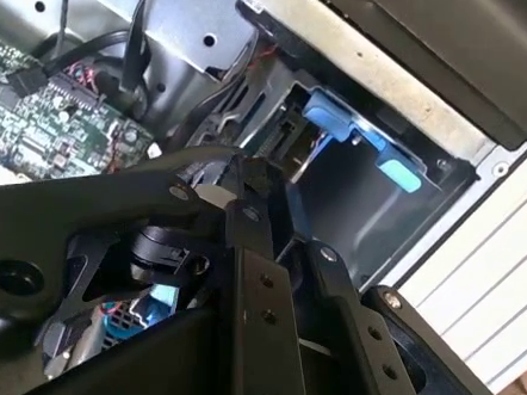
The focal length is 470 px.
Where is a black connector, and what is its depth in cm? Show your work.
Pixel: (28, 80)
Edge pixels: (11, 88), (45, 74)
Size in the image = sqrt((45 - 11)**2 + (88 - 74)**2) = 37 px
True size ~ 2.0 cm
Distance = focal length * true size / size in the image = 470 * 2.0 / 37 = 25.4 cm
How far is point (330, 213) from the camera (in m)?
0.243
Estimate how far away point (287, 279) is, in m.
0.096
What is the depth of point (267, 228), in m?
0.117
